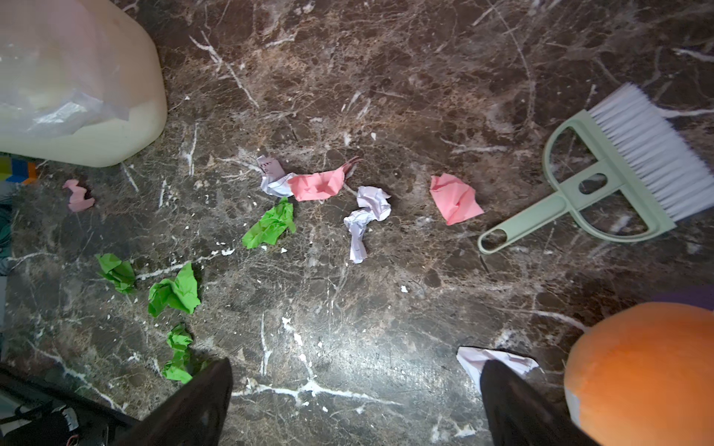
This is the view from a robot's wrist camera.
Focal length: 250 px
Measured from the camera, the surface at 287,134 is 30.9 cm away.
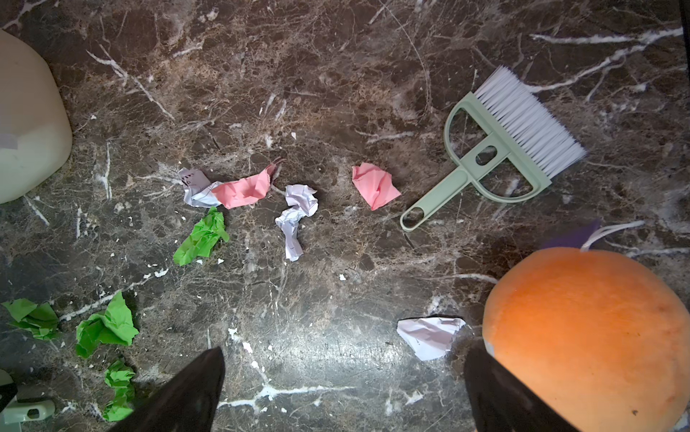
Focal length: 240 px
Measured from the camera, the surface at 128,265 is 31.6 cm away.
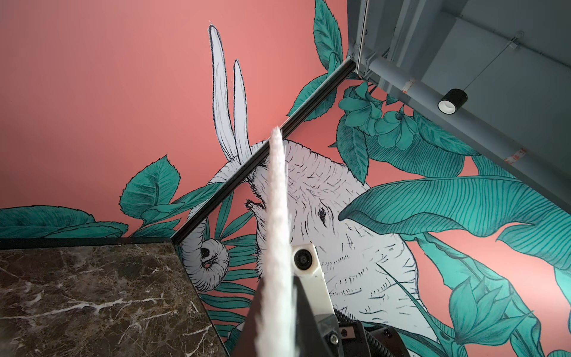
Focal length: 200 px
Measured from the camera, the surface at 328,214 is 67.9 cm away.
